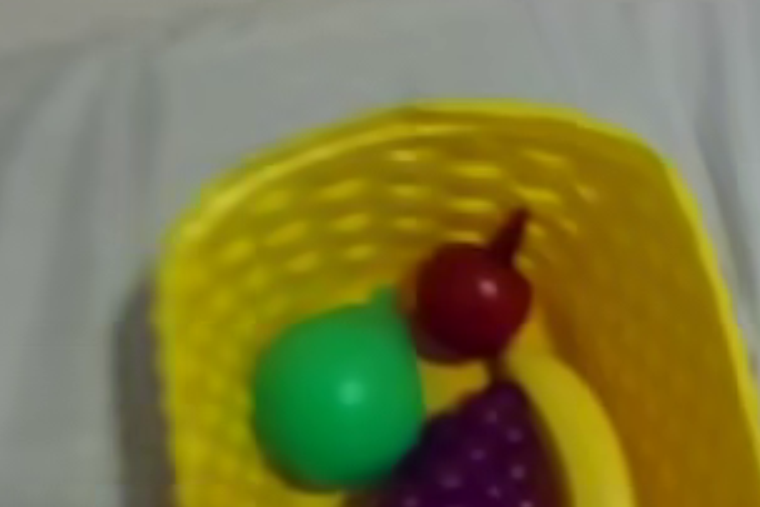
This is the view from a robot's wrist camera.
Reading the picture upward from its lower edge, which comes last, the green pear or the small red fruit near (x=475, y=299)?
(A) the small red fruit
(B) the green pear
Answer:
A
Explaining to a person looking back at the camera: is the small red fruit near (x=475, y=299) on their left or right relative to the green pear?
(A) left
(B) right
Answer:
A
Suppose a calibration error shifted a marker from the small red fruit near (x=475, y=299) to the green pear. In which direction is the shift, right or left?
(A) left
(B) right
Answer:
A
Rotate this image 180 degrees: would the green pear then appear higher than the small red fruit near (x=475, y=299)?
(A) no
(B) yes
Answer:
B
